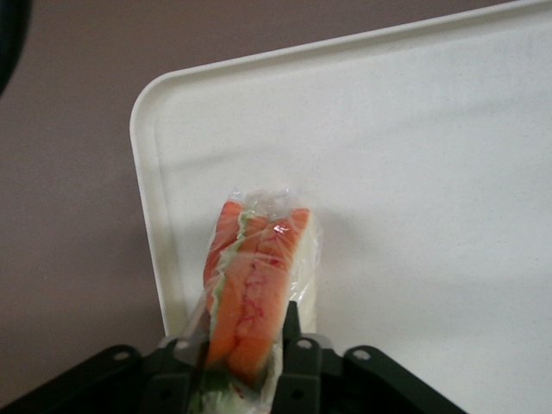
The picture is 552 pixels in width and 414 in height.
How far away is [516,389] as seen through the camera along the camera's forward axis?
0.200 m

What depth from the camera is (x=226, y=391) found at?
0.117 m

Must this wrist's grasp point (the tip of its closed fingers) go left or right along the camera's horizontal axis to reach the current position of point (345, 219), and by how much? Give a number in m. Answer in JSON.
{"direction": "right", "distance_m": 0.053}

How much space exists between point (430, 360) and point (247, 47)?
22.5cm

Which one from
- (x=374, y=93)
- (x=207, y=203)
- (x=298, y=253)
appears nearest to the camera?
(x=298, y=253)

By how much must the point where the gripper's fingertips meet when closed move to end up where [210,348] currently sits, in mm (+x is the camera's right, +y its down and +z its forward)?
(-12, -3, -44)

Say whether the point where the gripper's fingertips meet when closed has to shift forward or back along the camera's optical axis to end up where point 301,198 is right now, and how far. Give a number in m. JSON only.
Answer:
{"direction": "forward", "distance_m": 0.044}

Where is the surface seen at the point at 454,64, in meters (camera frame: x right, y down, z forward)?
(0.099, -0.083, 0.188)

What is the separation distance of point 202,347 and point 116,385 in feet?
0.095

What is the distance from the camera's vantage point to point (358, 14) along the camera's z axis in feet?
0.634

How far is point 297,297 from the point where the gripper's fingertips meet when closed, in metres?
0.042

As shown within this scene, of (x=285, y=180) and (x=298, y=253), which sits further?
(x=285, y=180)

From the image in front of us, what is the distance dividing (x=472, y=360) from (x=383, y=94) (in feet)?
0.554

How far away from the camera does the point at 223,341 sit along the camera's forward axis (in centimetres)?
11.9

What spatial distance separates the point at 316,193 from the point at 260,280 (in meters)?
0.088

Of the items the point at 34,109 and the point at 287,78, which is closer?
the point at 287,78

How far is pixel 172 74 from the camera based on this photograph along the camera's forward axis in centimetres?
20.5

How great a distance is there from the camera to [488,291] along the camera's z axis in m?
0.197

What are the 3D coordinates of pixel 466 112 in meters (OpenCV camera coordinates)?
(0.107, -0.056, 0.189)

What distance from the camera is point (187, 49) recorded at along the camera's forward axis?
0.210 metres

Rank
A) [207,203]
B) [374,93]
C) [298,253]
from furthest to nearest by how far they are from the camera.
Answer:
[207,203], [374,93], [298,253]

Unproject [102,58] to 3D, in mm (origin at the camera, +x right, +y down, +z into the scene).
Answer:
(-116, -101, 219)

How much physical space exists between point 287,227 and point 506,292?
138 mm

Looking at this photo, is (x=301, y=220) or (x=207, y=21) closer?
(x=301, y=220)

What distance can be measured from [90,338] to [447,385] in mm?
246

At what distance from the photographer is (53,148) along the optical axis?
232 mm

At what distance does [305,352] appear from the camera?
0.113 m
